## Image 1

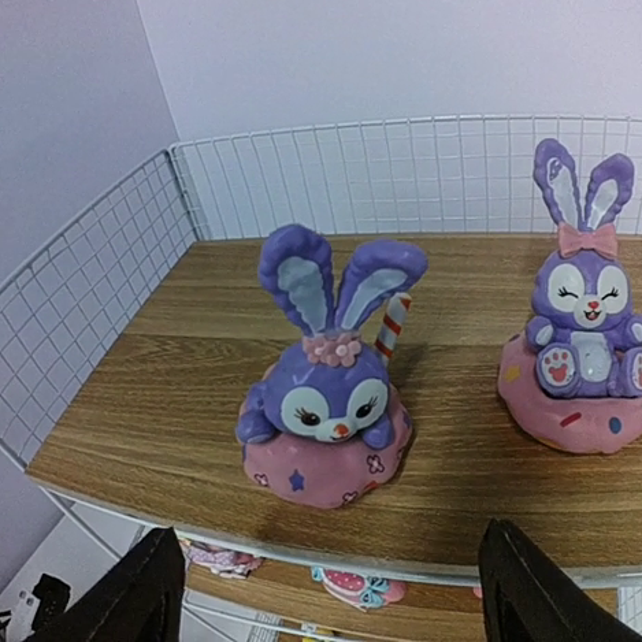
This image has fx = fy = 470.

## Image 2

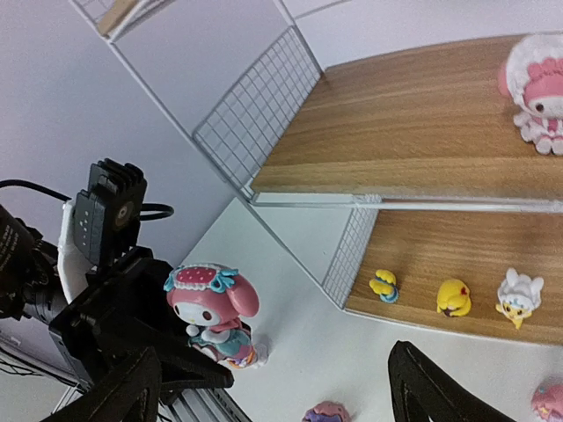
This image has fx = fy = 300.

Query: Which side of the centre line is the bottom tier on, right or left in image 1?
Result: right
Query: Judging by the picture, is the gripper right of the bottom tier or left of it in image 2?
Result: left
